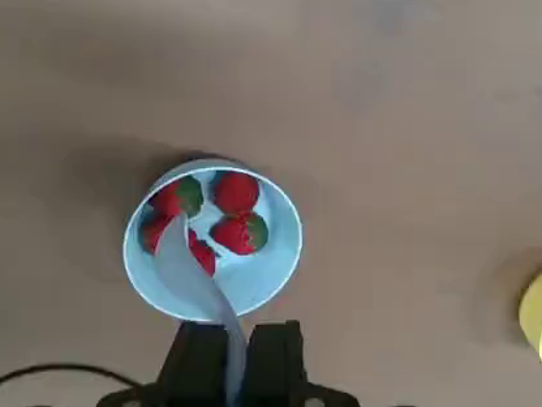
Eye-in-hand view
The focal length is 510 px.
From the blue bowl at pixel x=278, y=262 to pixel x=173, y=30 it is 174 mm.
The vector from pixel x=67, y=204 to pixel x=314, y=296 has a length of 216 mm.
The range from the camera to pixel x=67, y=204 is 349 mm.
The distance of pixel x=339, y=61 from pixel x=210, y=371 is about 278 mm.
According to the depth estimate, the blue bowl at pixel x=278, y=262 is 368 mm from the camera.
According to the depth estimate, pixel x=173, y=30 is 317 mm from the camera.
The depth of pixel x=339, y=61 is 352 mm.
